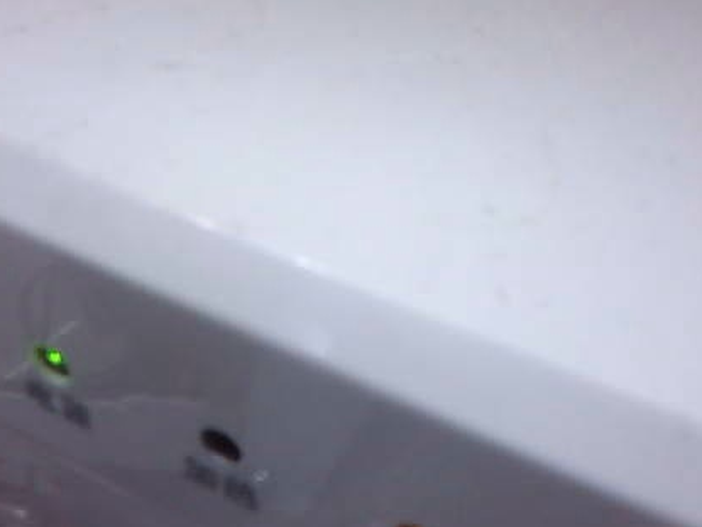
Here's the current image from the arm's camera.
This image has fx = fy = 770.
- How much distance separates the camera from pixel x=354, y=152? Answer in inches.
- 3.4 inches
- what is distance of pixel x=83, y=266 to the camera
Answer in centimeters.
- 7.9 centimeters
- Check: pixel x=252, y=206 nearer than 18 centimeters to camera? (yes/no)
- yes
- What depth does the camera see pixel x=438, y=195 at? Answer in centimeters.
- 8.2 centimeters
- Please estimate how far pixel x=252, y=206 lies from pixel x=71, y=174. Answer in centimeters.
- 2.0 centimeters
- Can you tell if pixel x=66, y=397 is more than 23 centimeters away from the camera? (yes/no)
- no
